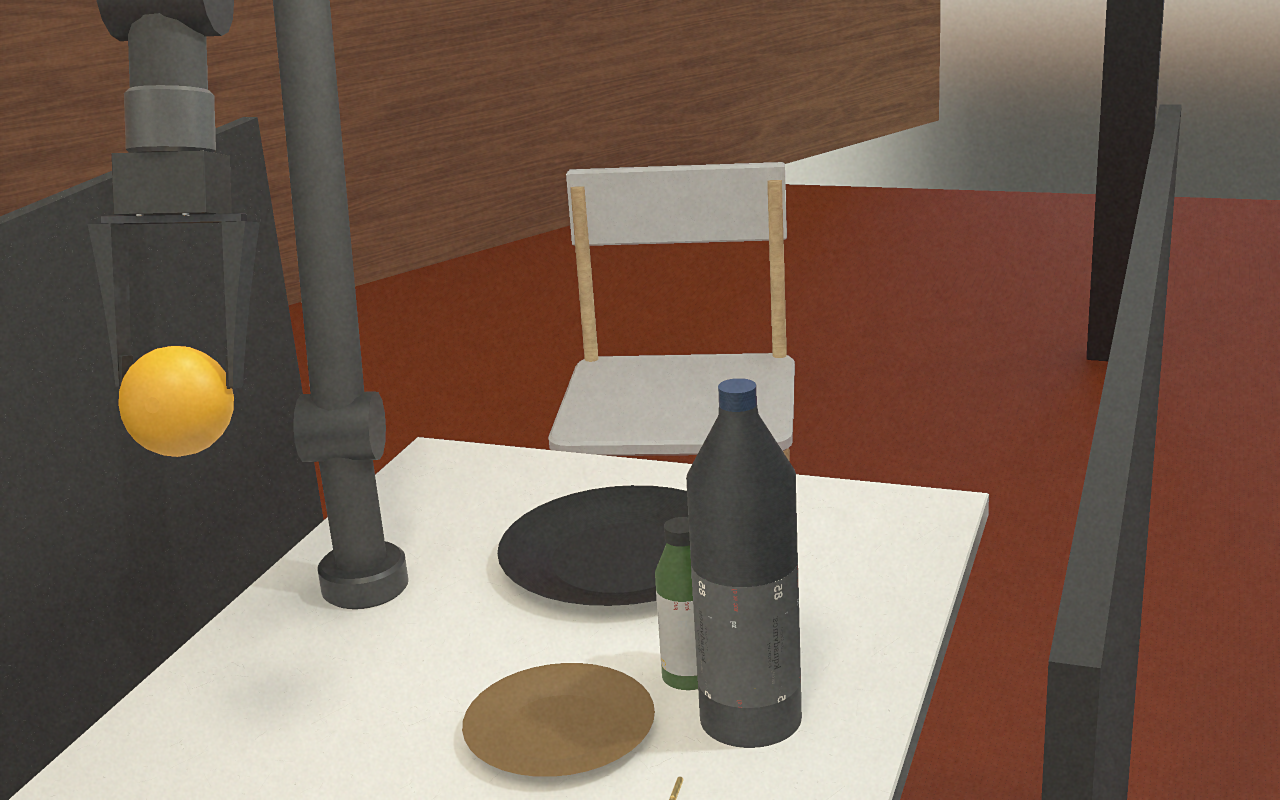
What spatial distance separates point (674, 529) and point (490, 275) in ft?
12.624

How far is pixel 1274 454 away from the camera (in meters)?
3.496

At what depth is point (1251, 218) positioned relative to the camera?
16.816ft

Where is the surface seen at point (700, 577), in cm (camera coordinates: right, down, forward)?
(4.9, 14.4, 122.5)

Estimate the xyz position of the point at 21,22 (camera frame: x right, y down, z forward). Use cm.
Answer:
(-170.7, -104.2, 417.2)

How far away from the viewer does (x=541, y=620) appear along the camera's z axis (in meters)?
1.474

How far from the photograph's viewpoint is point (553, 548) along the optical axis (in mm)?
1597

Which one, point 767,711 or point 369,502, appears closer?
point 767,711

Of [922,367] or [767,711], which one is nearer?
[767,711]

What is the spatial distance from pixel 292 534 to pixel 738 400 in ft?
3.128

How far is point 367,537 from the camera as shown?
4.942 feet

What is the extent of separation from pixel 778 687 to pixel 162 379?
552mm

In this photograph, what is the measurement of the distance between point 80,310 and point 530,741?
0.663 meters

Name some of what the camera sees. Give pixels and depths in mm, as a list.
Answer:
- bottle [745,577]: 1201 mm

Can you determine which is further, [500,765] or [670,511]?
[670,511]

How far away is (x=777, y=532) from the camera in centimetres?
119.5

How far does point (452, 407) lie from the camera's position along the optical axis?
4058 millimetres

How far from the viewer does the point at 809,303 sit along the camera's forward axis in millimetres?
4629
